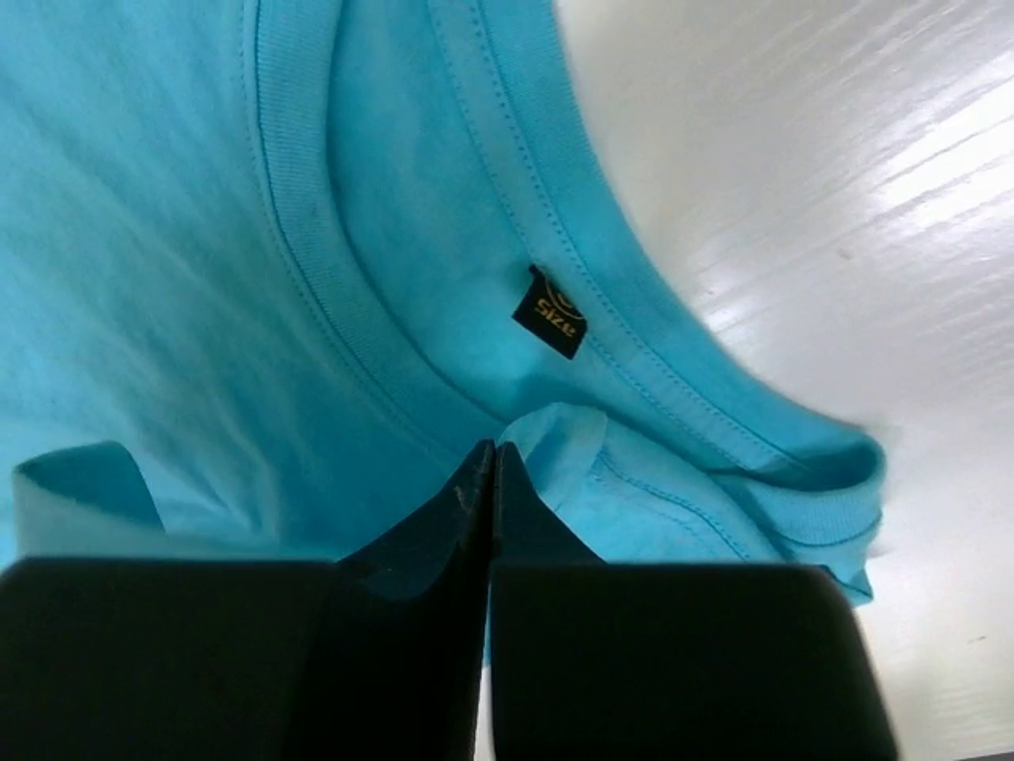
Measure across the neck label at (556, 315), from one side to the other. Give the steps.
Actual span ≈ 1.6 cm
Opposite edges: (526, 293), (584, 335)
Span in pixels = √((584 − 526)² + (335 − 293)²) = 72 px
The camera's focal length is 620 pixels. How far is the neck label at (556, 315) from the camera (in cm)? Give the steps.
Distance = focal length × actual span / span in pixels = 620 × 1.6 / 72 = 13.8 cm
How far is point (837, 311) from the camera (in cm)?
13.9
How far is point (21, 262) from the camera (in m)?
0.173
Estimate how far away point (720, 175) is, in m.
0.128
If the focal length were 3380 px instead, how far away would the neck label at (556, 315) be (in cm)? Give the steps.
Distance = focal length × actual span / span in pixels = 3380 × 1.6 / 72 = 75.1 cm
